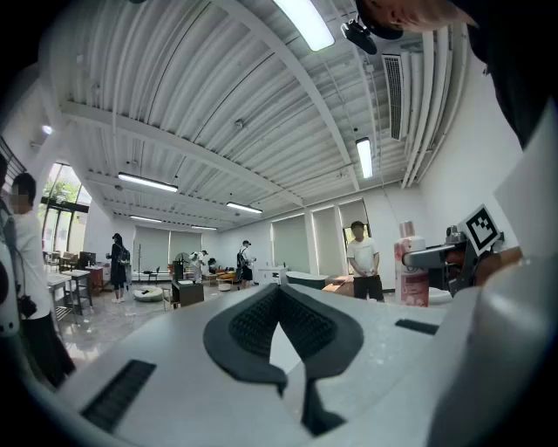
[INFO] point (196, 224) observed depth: 4.59m.
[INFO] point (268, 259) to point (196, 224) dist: 3.08m.
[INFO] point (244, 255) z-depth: 3.78m.
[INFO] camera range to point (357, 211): 3.33m.
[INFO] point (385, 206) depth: 2.82m.
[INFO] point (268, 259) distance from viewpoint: 4.61m.
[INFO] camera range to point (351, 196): 3.39m.
